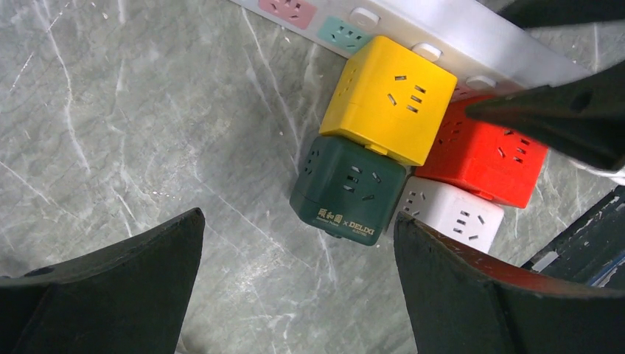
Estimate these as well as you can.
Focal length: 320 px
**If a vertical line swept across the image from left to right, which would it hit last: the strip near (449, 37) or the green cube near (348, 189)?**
the strip

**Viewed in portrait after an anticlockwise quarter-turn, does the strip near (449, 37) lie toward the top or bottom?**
top

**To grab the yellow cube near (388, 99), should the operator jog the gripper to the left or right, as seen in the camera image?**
right

